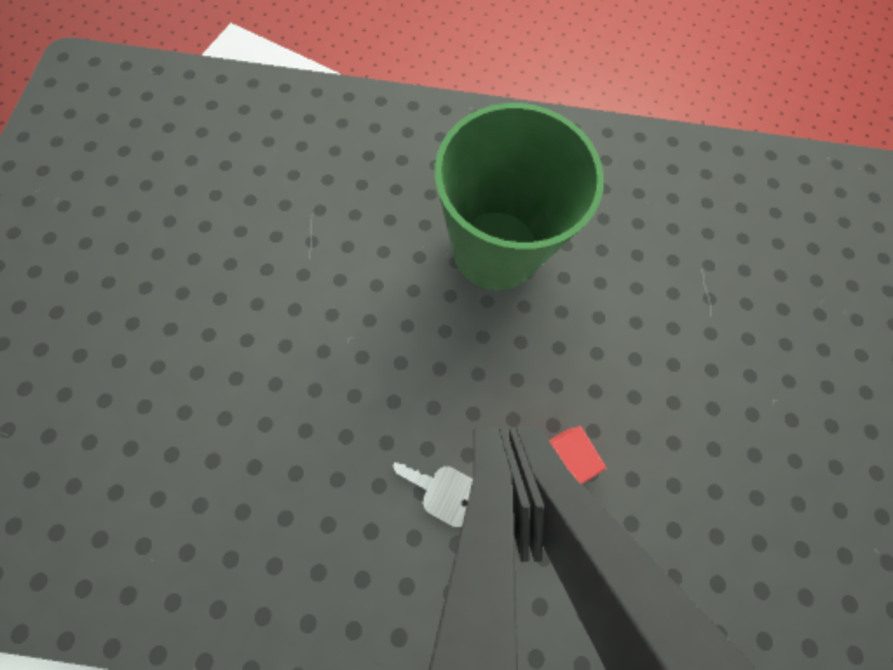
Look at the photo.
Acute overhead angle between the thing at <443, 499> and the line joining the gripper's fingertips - 30°
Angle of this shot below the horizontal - 74°
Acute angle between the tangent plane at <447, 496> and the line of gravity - 90°
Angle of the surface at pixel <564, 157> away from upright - 9°
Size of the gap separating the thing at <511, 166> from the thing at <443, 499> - 10 cm
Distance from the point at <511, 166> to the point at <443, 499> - 18 cm
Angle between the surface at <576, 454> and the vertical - 90°
